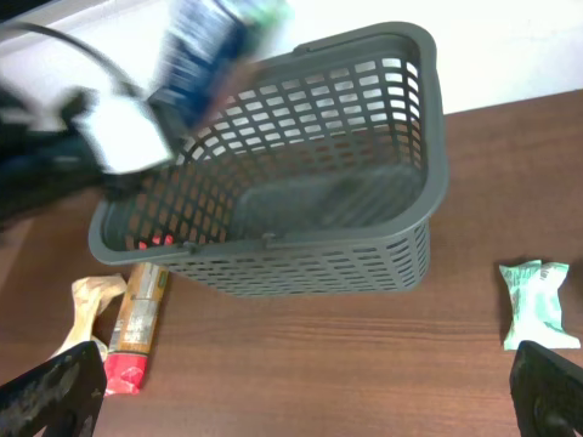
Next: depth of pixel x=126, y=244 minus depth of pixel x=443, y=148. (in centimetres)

18.1 cm farther.

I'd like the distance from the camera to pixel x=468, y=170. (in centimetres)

Looks like 65.5 cm.

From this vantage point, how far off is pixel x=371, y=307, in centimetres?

Roughly 60.5 cm from the viewpoint.

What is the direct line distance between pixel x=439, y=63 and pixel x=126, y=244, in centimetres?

55.7 cm

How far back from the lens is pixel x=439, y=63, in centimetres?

It's roughly 63.5 cm from the lens.

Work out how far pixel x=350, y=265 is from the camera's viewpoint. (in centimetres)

Roughly 46.1 cm.

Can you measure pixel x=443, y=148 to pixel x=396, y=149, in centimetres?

I'd say 29.4 cm.

